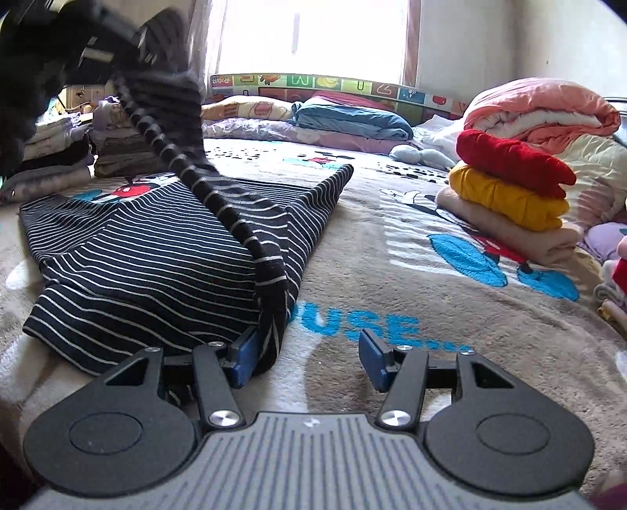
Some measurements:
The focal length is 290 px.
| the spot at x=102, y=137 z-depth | 48.7 cm. |
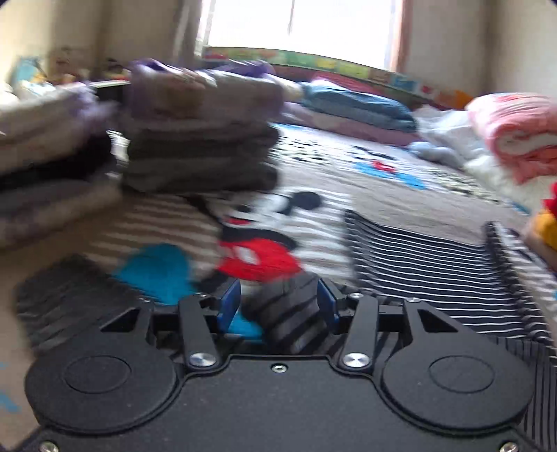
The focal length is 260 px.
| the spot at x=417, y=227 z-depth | 36.2 cm. |
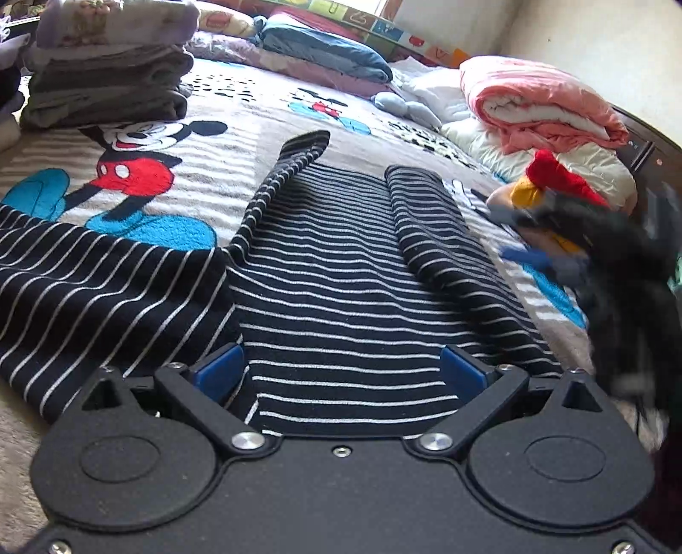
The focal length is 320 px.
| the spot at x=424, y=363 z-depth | 19.1 cm. |
